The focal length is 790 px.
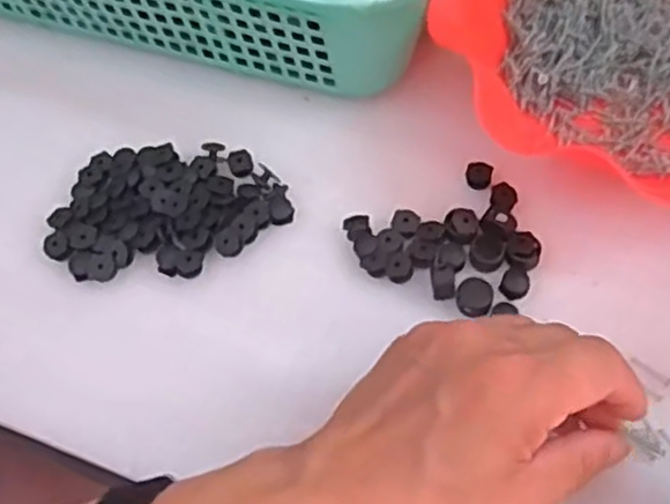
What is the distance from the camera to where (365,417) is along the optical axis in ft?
0.929

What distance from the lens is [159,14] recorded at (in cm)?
43.1

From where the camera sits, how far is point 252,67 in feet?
1.458

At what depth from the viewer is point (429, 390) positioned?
27.2cm

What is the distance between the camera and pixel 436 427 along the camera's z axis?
26.3cm

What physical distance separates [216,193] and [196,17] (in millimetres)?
98

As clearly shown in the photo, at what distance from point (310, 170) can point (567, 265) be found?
143 millimetres

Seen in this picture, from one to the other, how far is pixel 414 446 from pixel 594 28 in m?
0.285

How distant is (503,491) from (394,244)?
0.149 meters

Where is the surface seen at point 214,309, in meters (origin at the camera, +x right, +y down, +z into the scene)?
(-0.058, 0.027, 0.390)

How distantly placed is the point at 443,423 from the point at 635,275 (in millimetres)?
160

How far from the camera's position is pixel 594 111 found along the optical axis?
421 millimetres

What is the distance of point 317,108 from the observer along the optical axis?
447mm

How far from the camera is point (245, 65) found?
0.446 metres

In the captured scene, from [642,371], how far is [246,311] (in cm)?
18.4

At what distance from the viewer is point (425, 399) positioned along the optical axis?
270 mm

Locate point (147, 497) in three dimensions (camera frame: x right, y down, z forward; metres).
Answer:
(-0.066, 0.087, 0.291)

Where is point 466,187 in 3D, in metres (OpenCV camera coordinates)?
(0.069, -0.034, 0.409)
